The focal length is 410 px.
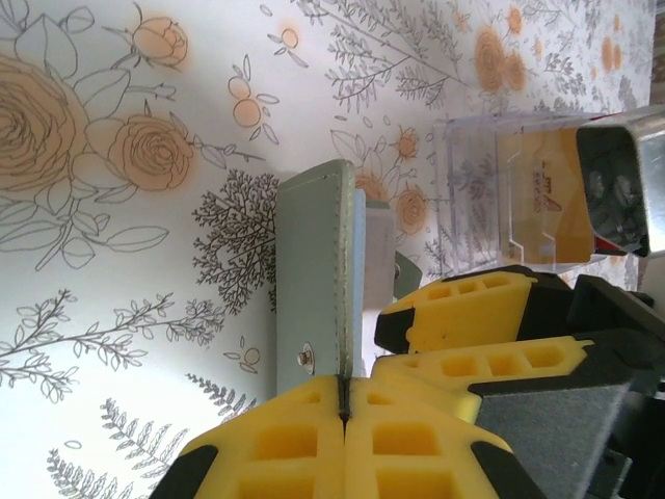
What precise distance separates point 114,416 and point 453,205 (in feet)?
0.72

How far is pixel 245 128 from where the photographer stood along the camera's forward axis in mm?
167

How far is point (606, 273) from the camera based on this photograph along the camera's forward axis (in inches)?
19.80

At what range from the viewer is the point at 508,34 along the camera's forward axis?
31.0 cm

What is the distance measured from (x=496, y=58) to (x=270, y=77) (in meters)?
0.21

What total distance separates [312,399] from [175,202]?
10.0 cm

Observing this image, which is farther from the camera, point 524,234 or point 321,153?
point 524,234

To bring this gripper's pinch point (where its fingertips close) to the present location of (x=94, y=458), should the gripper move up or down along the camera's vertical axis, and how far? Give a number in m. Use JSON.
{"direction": "down", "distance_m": 0.036}

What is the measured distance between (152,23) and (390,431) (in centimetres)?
15.1

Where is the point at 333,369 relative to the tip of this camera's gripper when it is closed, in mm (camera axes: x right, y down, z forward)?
(-3, -6, 3)

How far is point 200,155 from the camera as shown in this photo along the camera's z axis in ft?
0.51

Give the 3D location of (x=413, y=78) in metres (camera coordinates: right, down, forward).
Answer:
(0.045, -0.100, 0.236)

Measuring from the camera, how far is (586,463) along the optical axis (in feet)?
0.34

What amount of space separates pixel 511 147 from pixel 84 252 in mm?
243

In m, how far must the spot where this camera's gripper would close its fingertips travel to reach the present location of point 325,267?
0.03

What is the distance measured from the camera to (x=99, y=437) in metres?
0.14

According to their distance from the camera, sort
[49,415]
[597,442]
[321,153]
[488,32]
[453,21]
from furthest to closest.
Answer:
[488,32]
[453,21]
[321,153]
[49,415]
[597,442]

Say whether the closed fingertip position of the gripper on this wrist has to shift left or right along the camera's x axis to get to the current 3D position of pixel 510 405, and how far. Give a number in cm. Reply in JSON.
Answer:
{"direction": "right", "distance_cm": 4.3}

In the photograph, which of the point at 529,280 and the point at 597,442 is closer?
the point at 597,442

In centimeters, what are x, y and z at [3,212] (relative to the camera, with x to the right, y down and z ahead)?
(-9.7, -1.1, 11.6)

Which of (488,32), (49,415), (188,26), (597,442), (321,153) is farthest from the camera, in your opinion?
(488,32)

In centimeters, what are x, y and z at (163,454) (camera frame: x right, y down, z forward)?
(-6.5, 7.7, 15.0)

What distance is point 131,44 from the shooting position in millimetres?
137

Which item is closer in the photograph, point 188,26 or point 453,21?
point 188,26

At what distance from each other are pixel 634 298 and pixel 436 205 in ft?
0.43

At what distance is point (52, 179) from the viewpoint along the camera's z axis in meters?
0.12

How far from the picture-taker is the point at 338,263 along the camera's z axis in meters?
0.09
